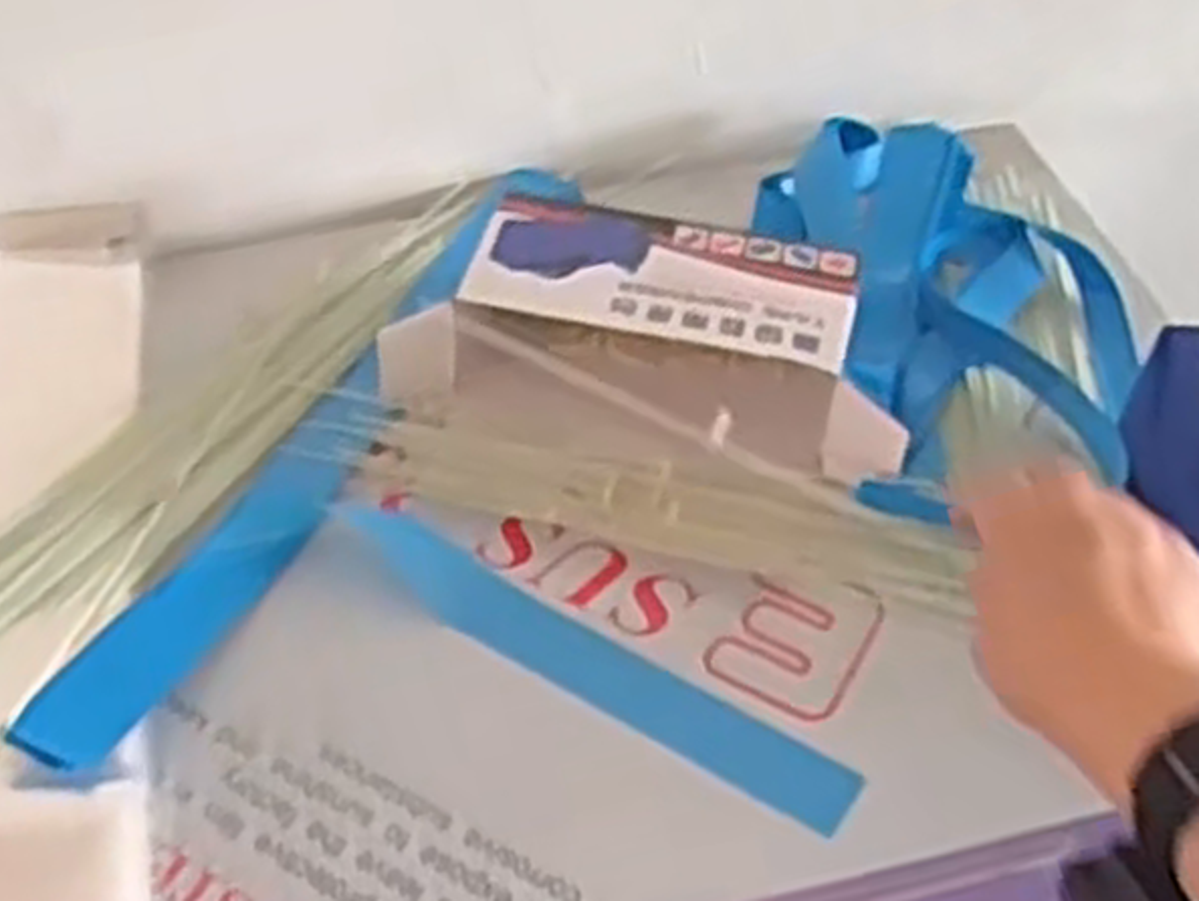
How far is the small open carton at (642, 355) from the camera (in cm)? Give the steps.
Opposite edges: (377, 342), (904, 429)
True span ~ 30.0 cm
Apparent span = sqrt((904 - 377)**2 + (429 - 342)**2) = 534 px
Focal length ~ 1610 px
Depth = focal length * true span / apparent span = 1610 * 30.0 / 534 = 90.4 cm
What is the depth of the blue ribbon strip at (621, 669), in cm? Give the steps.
Opposite edges: (340, 518), (849, 810)
True span ~ 29.0 cm
Apparent span = sqrt((849 - 340)**2 + (810 - 518)**2) = 587 px
Depth = focal length * true span / apparent span = 1610 * 29.0 / 587 = 79.5 cm
